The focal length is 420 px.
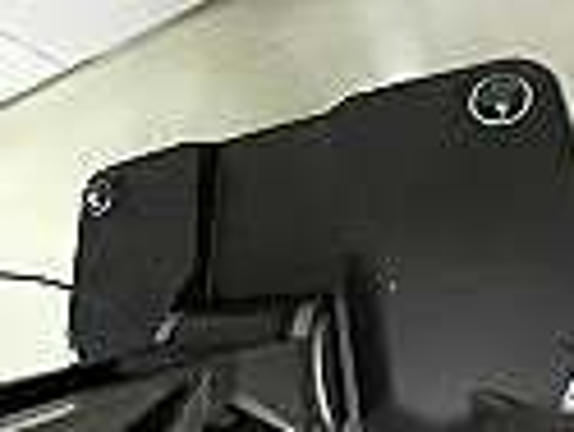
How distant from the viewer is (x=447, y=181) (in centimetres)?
42.1

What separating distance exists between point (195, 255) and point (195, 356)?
242mm

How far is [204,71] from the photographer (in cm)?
91.2

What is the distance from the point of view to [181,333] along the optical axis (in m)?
0.401

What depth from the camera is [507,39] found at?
0.689m

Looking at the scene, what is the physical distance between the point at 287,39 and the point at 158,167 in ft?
1.399

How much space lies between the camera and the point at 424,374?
1.270ft

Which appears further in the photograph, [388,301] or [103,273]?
[103,273]

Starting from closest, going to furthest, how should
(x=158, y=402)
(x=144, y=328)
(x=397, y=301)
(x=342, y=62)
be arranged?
(x=158, y=402), (x=397, y=301), (x=144, y=328), (x=342, y=62)

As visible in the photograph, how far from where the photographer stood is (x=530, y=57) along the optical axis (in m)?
0.671

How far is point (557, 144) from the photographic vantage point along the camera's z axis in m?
0.392

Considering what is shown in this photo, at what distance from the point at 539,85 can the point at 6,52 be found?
1.021 metres

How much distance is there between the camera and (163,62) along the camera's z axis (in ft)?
3.162

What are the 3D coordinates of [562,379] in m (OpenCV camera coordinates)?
(0.228, 0.135, 0.351)

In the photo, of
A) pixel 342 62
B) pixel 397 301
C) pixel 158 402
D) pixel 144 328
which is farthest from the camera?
pixel 342 62

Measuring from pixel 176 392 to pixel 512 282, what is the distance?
31.4 cm

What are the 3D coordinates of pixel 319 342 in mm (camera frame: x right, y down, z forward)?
(27, 107, 354)

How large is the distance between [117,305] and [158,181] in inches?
7.15

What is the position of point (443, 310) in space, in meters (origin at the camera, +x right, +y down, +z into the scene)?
(0.147, 0.089, 0.396)

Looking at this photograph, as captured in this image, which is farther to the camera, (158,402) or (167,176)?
(167,176)

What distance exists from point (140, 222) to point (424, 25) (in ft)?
1.953

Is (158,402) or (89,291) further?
(89,291)

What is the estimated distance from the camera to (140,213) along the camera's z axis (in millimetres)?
588
